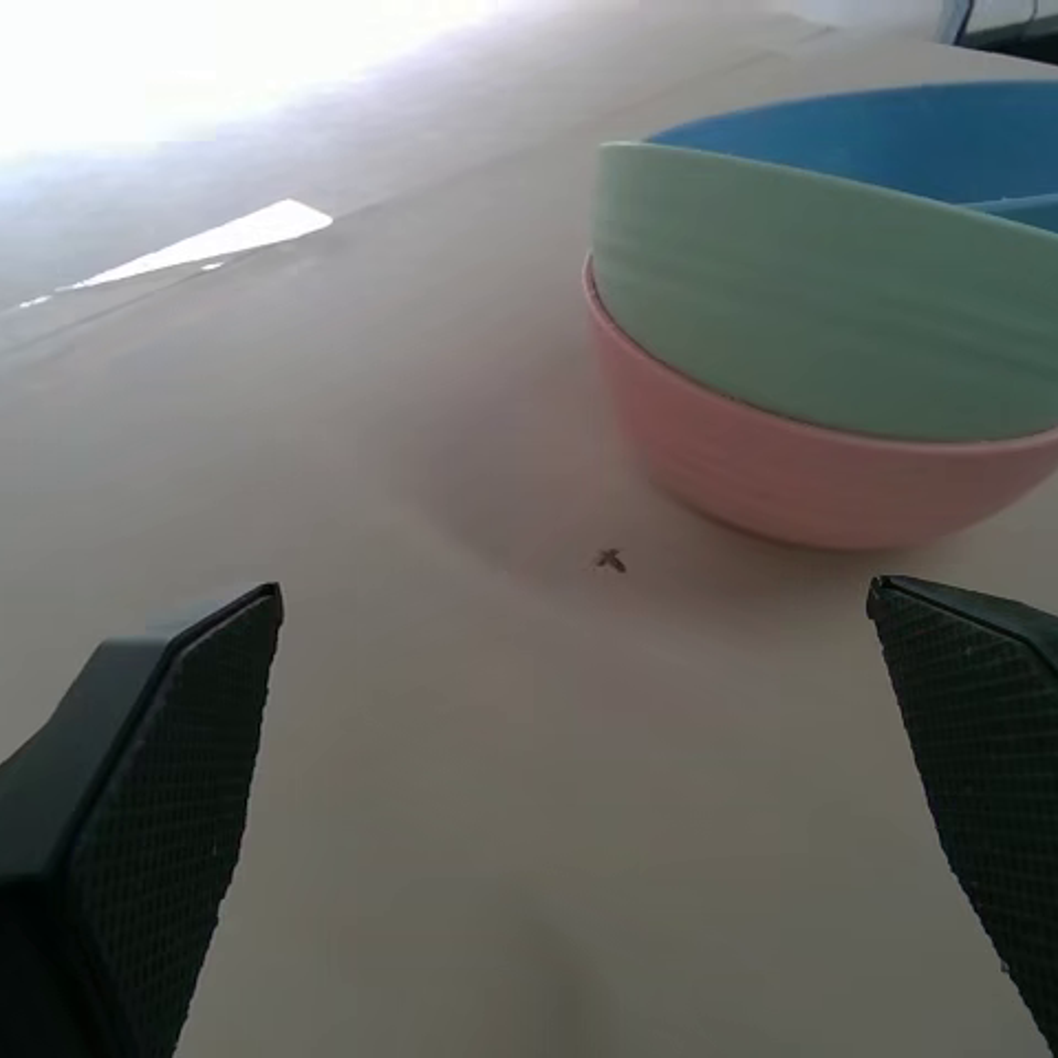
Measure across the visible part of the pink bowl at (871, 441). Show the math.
True size ≈ 10.0 cm
Edges: (603, 381), (1042, 480)
Size in pixels = sqrt((1042 - 603)^2 + (480 - 381)^2) = 450 px
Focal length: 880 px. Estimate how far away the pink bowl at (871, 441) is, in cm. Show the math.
Distance from the camera = focal length * true size / size in pixels = 880 * 10.0 / 450 = 19.6 cm
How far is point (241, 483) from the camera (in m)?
0.244
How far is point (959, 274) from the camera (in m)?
0.154
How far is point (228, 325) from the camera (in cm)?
30.7
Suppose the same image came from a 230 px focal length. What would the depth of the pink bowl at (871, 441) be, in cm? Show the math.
Distance from the camera = focal length * true size / size in pixels = 230 * 10.0 / 450 = 5.1 cm
